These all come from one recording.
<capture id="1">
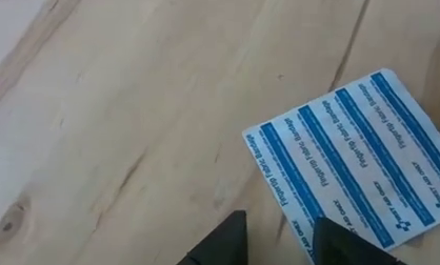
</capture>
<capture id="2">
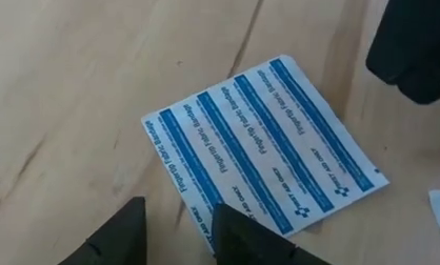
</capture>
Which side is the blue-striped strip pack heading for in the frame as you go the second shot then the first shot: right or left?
right

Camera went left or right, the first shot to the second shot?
right

